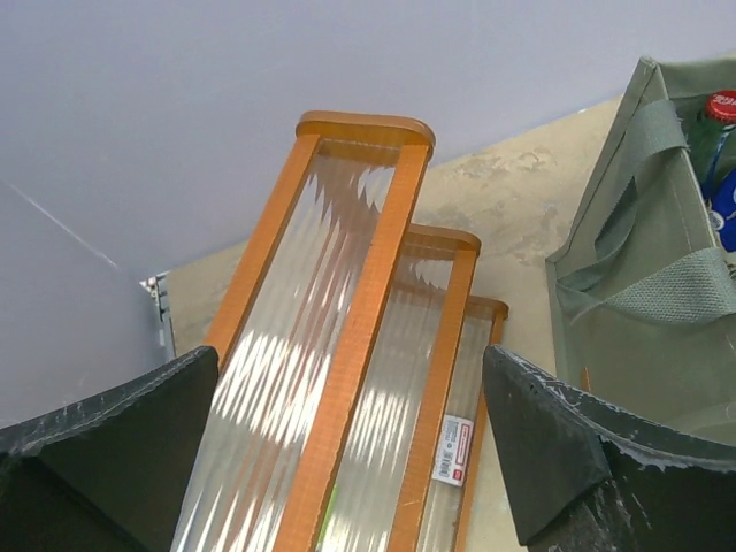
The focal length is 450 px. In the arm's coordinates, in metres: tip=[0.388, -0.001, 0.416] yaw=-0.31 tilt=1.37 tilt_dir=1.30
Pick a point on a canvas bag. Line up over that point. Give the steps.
Canvas bag: at (642, 290)
Going straight down, the gripper lands at: (411, 464)
Gap right in the picture ≈ 0.153 m
Gap up in the picture ≈ 0.075 m
Picture right, in the arm's axes = (cos(yaw), sin(yaw)) = (cos(-0.31), sin(-0.31)) = (0.952, -0.305)
Picture up, in the arm's axes = (-sin(yaw), cos(yaw)) = (0.305, 0.952)
Move = gap right × picture right + gap up × picture up = 0.153 × (0.952, -0.305) + 0.075 × (0.305, 0.952) = (0.169, 0.025) m
Goal = tip + move = (0.388, -0.001) + (0.169, 0.025) = (0.557, 0.024) m
Length of the move = √(0.169² + 0.025²) = 0.171 m
Lined up before the move (within 0.02 m)? 0.171 ≥ 0.02, so no
